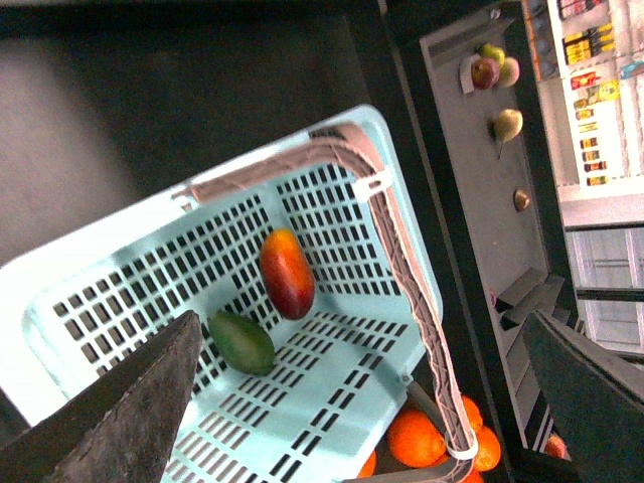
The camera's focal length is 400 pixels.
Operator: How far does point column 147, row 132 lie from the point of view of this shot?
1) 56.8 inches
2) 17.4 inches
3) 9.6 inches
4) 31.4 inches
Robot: 2
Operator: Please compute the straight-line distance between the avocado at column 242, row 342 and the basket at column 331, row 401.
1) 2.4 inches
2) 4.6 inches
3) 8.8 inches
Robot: 2
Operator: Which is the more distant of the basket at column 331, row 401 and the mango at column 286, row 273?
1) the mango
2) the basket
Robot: 1
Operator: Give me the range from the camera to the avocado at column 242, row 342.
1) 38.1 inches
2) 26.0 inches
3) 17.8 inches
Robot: 3
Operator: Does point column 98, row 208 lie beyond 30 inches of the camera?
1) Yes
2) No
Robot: 2
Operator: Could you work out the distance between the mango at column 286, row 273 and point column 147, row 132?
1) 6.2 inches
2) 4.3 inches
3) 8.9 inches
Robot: 3
